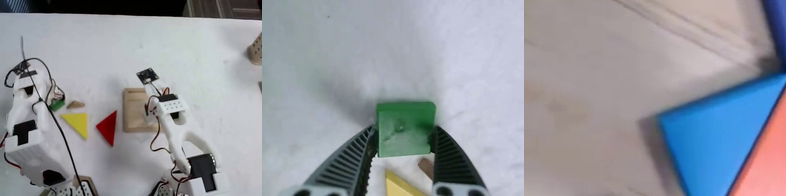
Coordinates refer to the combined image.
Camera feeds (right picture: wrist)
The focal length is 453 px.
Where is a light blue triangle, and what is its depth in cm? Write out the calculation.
Location: (715, 135)
Endpoints: (667, 112), (748, 155)
Apparent size = sqrt((748 - 667)**2 + (155 - 112)**2) = 92 px
Real size ~ 2.3 cm
Distance from the camera = focal length * real size / apparent size = 453 * 2.3 / 92 = 11.3 cm
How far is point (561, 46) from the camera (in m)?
0.115
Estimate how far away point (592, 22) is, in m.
0.114
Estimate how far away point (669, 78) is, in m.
0.117
